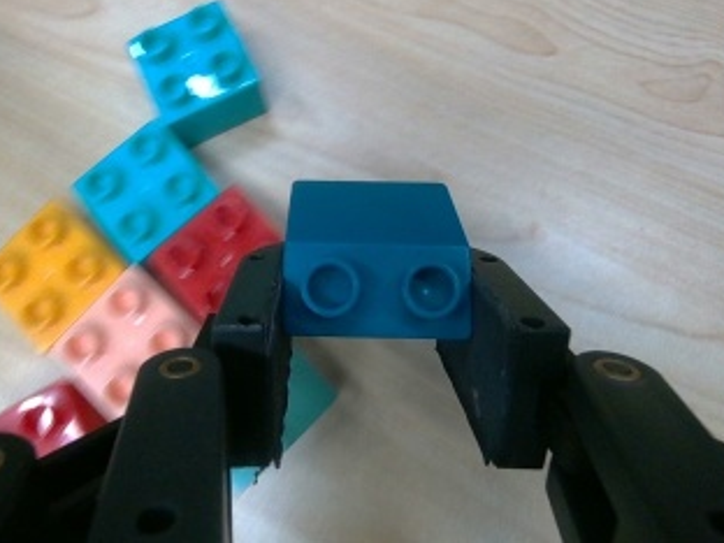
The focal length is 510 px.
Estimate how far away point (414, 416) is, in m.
0.146
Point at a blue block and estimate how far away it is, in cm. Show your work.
Position in the image: (377, 268)
Edges: (284, 259), (467, 259)
Size in the image = 467 − 284 = 183 px
Actual size ≈ 3.3 cm
Distance from the camera = focal length × actual size / size in the image = 510 × 3.3 / 183 = 9.2 cm
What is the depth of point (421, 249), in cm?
8.9
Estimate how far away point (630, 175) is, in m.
0.155
